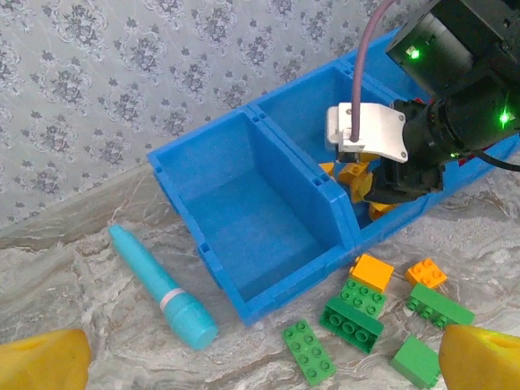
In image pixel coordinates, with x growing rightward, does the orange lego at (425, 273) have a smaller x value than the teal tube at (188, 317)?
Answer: No
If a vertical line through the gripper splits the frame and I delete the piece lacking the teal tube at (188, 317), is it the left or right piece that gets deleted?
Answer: Right
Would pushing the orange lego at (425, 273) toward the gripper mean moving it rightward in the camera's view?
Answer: No
